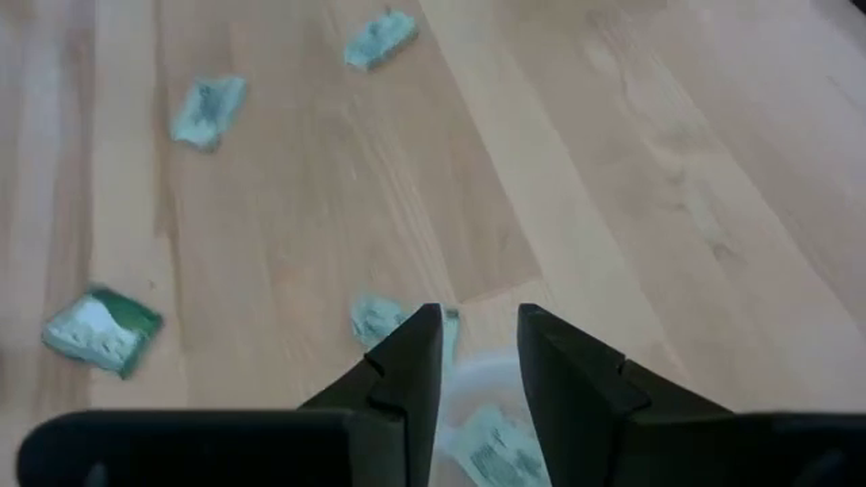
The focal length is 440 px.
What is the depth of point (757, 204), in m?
0.25
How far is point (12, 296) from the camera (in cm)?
23.1
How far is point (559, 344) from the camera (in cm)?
8.0
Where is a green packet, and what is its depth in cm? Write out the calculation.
Location: (100, 332)
Edge pixels: (86, 360), (119, 294)
Size in the image = √((119 - 86)² + (360 - 294)²) = 74 px
Physical size ≈ 3.5 cm
Distance = focal length · physical size / size in the image = 440 · 3.5 / 74 = 20.8 cm
